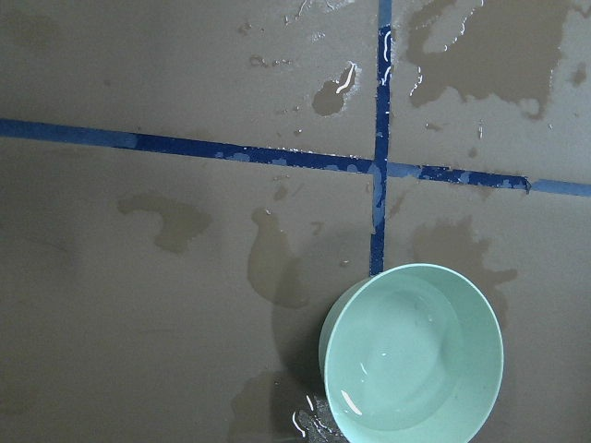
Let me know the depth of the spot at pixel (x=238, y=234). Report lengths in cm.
27.1 cm
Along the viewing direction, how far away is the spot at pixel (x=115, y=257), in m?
0.252 m
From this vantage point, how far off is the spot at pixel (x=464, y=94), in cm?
31.9 cm
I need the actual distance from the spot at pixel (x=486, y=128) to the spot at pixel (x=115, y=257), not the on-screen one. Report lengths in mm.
274 mm
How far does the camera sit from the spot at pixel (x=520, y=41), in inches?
13.1 in
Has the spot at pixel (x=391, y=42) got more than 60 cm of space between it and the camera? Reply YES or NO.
NO
